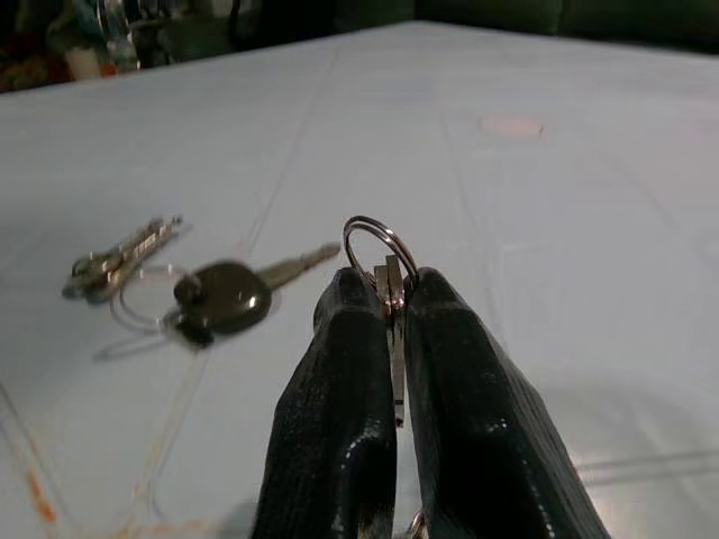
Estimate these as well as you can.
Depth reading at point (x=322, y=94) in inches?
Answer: 16.2
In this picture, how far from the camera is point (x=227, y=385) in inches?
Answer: 5.9
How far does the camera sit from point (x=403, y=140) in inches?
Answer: 12.7
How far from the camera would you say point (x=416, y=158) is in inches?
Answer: 11.7
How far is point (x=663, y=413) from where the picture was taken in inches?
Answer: 5.7
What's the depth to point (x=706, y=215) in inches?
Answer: 9.7
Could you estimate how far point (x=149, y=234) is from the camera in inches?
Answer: 8.5
